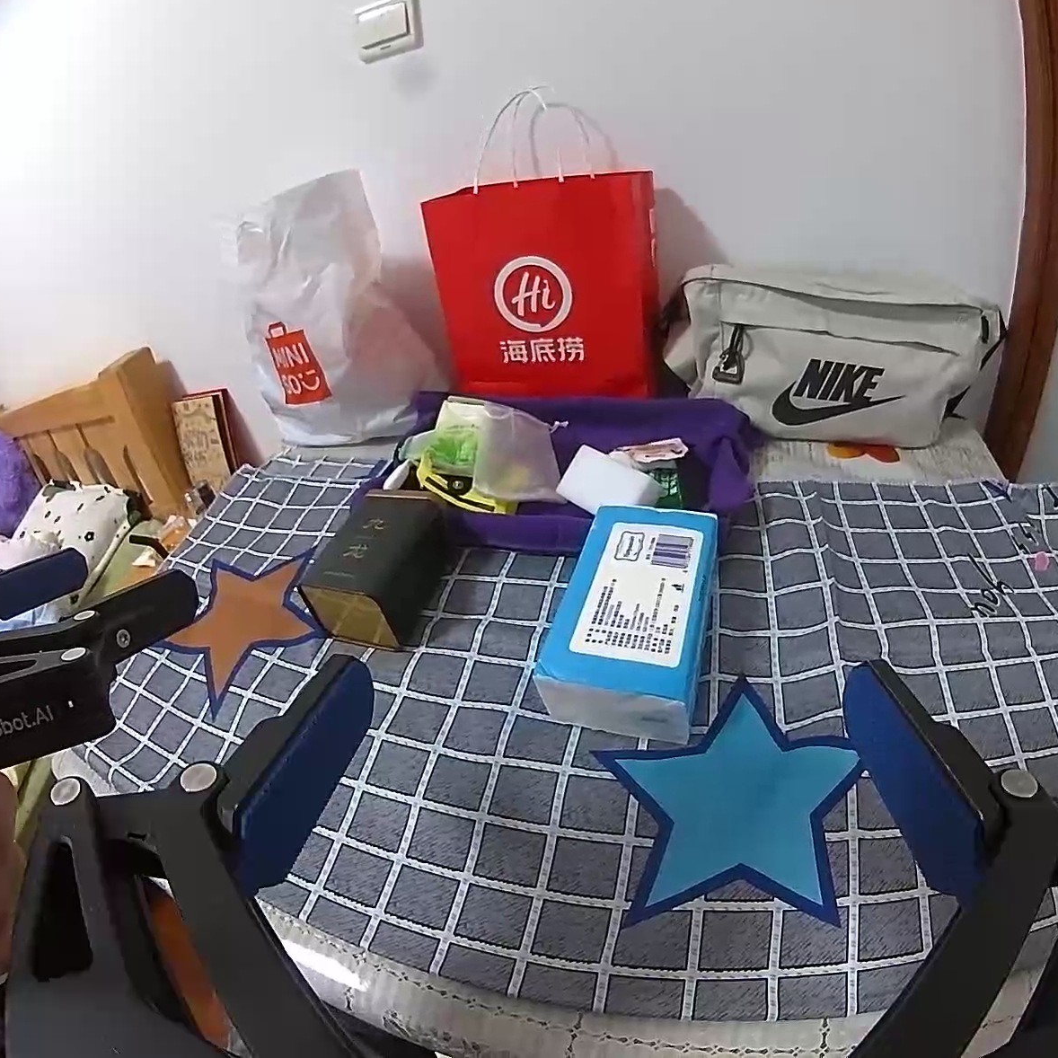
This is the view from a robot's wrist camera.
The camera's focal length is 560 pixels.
[INFO] gripper opening for the blue tissue pack at <621, 654> (cm): 9.2
[INFO] camera depth of the blue tissue pack at <621, 654> (cm): 30.6
[INFO] range to the blue star at <740, 804> (cm): 27.4
[INFO] the white sponge block at <595, 480> distance to camera (cm): 46.8
[INFO] sensor-to-purple towel at <720, 436> distance (cm): 52.4
